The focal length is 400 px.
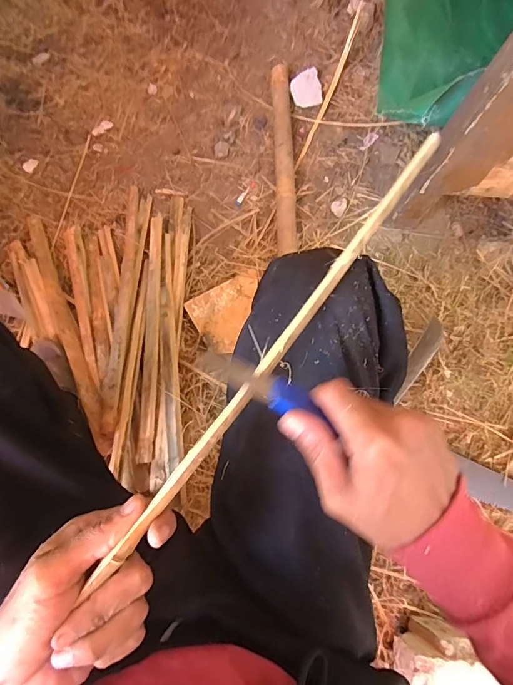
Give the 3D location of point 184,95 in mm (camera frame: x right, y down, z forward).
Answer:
(-161, -556, 897)

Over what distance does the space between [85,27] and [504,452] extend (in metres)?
1.282

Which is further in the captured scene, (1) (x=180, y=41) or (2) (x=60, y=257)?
(1) (x=180, y=41)

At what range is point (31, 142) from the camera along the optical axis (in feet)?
2.880

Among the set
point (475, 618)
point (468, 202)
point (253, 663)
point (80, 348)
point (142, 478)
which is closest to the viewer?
point (475, 618)

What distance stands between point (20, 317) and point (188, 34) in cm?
75.4

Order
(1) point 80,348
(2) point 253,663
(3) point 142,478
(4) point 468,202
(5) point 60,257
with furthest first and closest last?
(4) point 468,202 > (5) point 60,257 > (1) point 80,348 > (3) point 142,478 > (2) point 253,663

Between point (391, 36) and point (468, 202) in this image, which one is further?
point (468, 202)

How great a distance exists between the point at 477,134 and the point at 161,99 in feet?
2.231

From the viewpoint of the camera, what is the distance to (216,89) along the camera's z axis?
0.897 meters

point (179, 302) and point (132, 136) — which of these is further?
point (132, 136)

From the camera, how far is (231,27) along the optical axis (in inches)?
36.78

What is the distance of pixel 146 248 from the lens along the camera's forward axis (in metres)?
0.787

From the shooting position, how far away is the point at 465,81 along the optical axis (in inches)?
21.68

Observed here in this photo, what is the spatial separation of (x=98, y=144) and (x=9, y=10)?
405 millimetres

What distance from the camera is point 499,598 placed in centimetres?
22.8

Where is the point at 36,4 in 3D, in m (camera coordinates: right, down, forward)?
(-0.521, -0.802, 0.944)

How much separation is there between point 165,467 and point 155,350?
0.668ft

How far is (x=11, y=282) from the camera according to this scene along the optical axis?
0.811 meters

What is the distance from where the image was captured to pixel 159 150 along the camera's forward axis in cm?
88.2

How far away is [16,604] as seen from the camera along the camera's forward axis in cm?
21.2

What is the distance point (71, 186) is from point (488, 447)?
0.967 meters

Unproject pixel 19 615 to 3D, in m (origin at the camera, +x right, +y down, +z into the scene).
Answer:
(-0.126, 0.145, 0.211)
